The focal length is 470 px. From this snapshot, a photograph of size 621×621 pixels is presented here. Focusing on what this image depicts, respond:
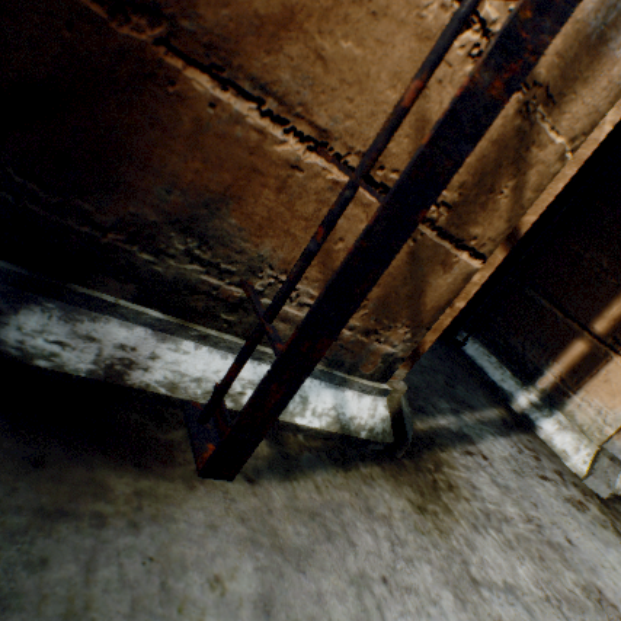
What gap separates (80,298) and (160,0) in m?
0.50

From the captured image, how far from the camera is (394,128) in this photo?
778 millimetres

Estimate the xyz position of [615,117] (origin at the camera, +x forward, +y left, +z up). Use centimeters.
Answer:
(115, -71, 44)

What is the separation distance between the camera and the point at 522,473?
6.45ft

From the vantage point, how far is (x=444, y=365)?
2746mm

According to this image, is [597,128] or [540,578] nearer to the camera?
[597,128]

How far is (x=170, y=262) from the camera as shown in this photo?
0.94 metres

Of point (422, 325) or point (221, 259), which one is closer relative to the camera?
point (221, 259)

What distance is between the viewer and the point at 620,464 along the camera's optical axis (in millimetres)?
2425

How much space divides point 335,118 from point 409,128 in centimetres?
16

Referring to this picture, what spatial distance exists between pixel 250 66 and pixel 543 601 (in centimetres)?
146

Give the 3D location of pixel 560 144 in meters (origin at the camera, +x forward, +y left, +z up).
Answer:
(1.13, -0.58, 0.37)

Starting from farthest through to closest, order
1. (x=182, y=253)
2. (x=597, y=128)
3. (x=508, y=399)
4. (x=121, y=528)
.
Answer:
(x=508, y=399)
(x=597, y=128)
(x=182, y=253)
(x=121, y=528)

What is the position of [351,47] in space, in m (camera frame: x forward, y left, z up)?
(0.86, -0.07, 0.44)

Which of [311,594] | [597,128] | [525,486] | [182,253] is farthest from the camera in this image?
[525,486]

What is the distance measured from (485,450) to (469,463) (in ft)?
0.87

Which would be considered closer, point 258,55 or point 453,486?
point 258,55

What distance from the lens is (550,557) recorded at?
144 cm

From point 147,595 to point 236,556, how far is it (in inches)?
7.0

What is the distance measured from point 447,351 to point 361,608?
2.46 metres

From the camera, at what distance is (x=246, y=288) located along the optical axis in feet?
3.22

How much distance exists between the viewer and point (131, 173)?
2.74 ft

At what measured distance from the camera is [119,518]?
0.71 m
